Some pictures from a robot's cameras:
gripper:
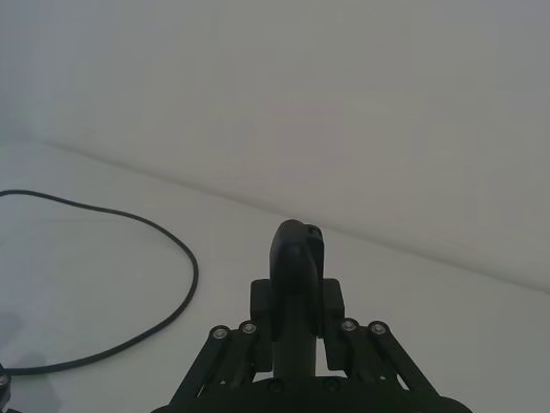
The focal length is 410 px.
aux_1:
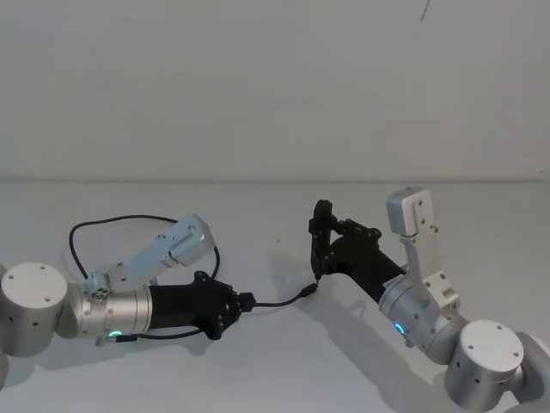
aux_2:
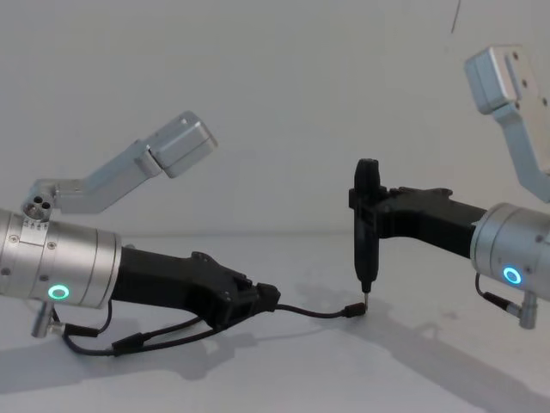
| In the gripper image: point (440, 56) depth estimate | 12.5 inches |
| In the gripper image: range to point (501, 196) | 13.7 inches |
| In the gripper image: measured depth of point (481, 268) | 15.1 inches |
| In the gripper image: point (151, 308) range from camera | 11.8 inches |
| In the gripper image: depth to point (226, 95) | 16.7 inches |
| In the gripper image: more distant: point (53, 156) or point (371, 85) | Point (53, 156) |
